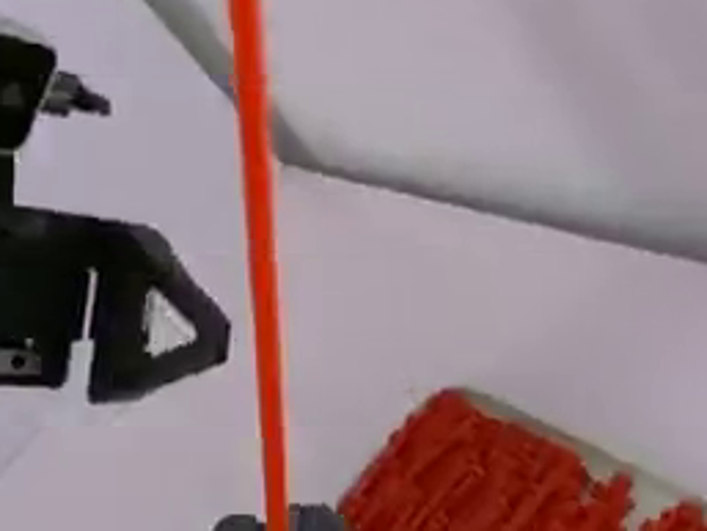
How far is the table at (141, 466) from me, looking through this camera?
82.4cm
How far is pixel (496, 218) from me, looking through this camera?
77.7cm
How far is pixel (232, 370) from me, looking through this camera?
84.4cm
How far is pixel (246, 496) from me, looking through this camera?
72.1cm
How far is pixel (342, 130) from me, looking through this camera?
93.9cm
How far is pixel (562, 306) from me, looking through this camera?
66.4cm
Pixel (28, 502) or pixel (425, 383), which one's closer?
Pixel (425, 383)
